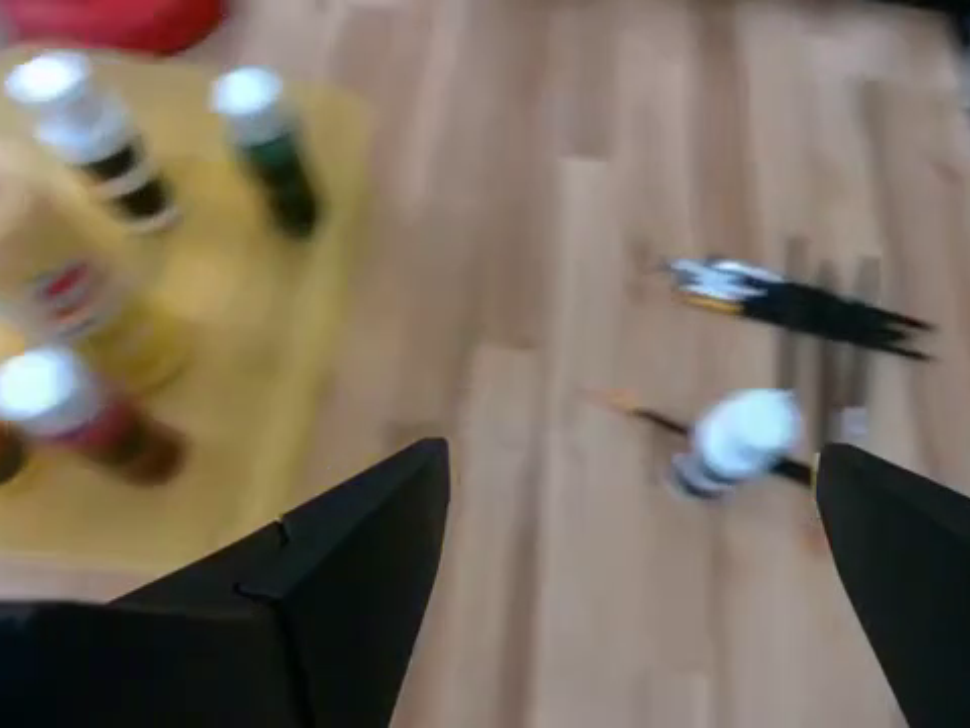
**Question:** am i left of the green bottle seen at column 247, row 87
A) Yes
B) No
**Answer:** B) No

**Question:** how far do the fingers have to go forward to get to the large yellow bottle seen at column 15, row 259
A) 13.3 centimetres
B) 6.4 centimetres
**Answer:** A) 13.3 centimetres

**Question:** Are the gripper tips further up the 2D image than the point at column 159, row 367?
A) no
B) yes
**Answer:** A) no

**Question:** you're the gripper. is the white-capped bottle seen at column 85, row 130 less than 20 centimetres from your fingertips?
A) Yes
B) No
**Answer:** B) No

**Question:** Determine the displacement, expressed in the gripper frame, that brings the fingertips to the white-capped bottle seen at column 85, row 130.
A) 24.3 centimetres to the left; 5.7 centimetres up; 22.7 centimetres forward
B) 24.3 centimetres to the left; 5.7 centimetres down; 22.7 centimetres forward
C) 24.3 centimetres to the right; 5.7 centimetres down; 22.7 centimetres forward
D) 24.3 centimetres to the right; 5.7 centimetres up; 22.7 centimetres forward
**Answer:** A) 24.3 centimetres to the left; 5.7 centimetres up; 22.7 centimetres forward

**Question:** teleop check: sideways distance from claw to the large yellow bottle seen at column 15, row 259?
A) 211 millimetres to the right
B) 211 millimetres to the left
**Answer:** B) 211 millimetres to the left

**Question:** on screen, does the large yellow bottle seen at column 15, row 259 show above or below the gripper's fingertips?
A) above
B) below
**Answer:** A) above

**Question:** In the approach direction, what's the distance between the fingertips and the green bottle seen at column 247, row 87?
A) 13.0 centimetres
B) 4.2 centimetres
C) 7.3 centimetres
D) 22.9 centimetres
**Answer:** D) 22.9 centimetres

